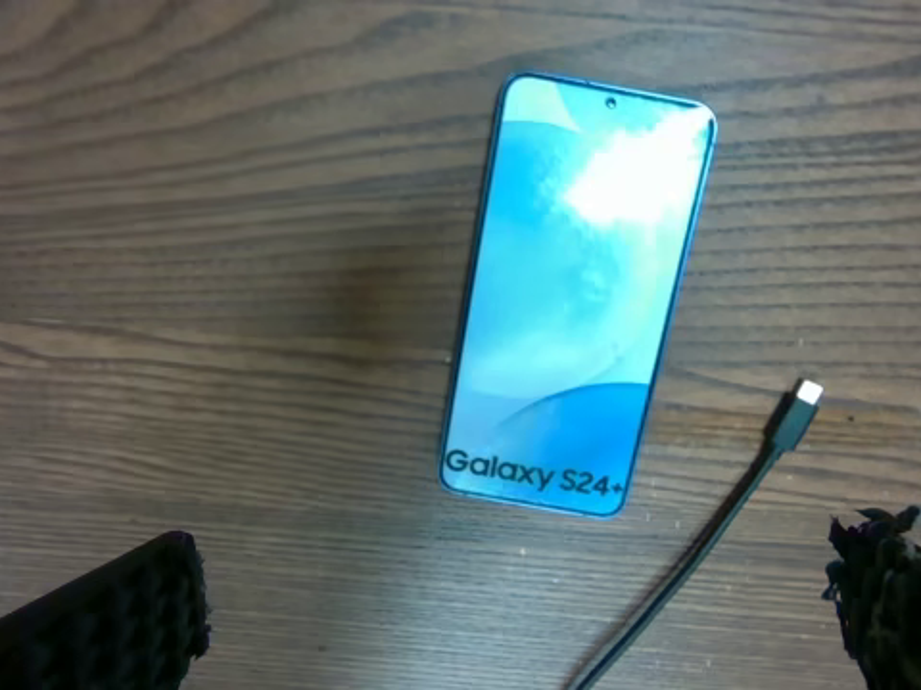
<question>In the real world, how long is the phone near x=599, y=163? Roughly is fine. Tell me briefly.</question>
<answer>Roughly 157 mm at its longest.</answer>
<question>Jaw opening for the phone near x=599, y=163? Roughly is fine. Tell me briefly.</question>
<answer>75 mm or so.</answer>
